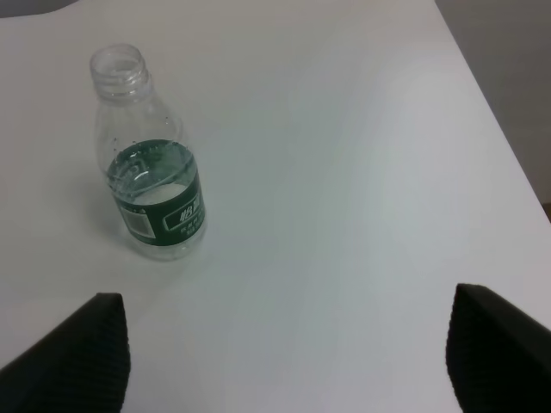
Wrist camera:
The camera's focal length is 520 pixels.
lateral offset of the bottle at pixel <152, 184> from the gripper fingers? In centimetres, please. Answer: About 8.0cm left.
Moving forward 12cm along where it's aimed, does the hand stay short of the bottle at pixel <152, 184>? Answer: yes
